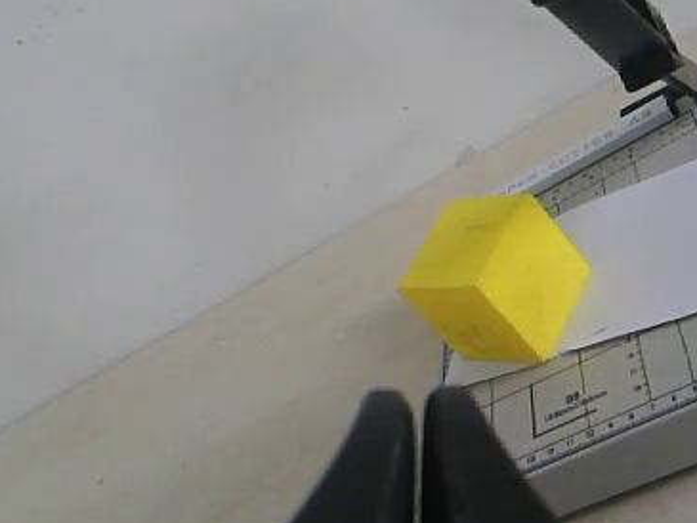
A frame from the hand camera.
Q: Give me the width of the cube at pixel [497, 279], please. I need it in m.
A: Just about 0.083m.
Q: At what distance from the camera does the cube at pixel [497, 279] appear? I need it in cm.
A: 44.1cm or so.
